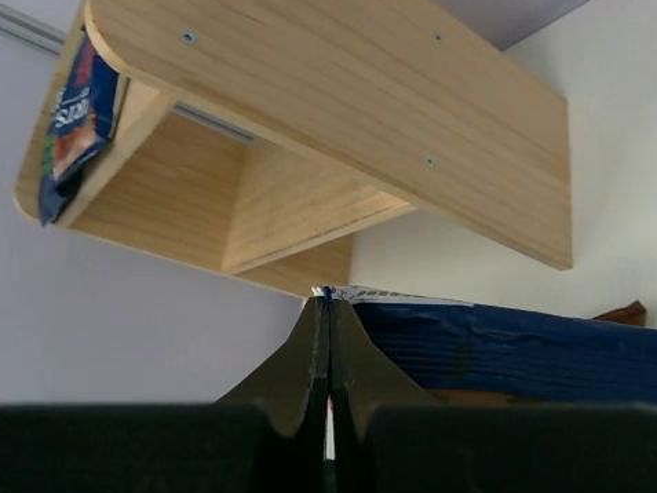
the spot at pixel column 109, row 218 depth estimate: 66 cm
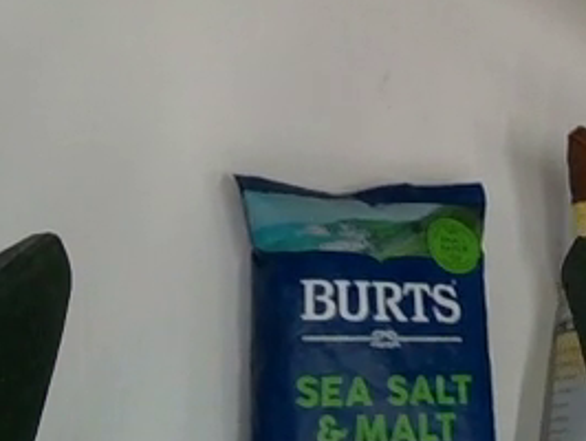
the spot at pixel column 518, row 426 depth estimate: 44 cm
